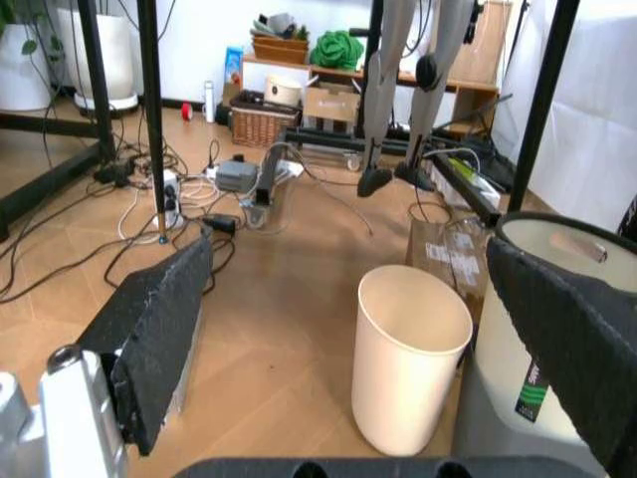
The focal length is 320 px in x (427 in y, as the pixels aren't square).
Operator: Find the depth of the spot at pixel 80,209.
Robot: Close to 1.318 m.
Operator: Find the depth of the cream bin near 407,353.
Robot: Close to 0.555 m.
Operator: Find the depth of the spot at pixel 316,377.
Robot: Close to 0.825 m.
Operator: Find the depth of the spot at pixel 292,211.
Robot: Close to 1.502 m.
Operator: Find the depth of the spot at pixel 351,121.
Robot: Close to 2.068 m.
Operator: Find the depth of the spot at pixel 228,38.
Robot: Close to 2.443 m.
